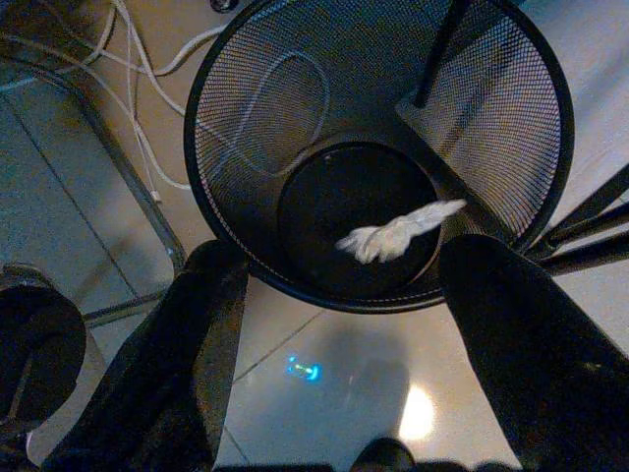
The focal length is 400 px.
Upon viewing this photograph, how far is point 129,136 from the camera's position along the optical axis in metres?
0.575

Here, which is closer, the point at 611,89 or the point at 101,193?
the point at 611,89

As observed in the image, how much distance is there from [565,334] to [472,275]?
2.6cm

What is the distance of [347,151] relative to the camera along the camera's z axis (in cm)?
53.6

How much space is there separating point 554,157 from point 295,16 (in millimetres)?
212

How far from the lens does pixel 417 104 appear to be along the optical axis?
0.415 metres

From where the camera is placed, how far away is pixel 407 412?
47.8cm

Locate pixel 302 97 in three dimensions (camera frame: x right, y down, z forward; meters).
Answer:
(-0.011, -0.135, 0.396)

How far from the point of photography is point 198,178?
0.269 meters

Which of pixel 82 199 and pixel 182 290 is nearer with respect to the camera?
pixel 182 290

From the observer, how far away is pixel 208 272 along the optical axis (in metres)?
0.084

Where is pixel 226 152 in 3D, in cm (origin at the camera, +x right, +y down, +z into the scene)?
(-7.1, -6.5, 32.2)

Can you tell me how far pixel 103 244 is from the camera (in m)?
0.543

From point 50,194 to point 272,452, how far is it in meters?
0.474

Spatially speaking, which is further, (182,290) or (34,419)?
(34,419)

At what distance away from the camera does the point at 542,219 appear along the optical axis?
9.90 inches

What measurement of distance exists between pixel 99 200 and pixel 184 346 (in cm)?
57.4
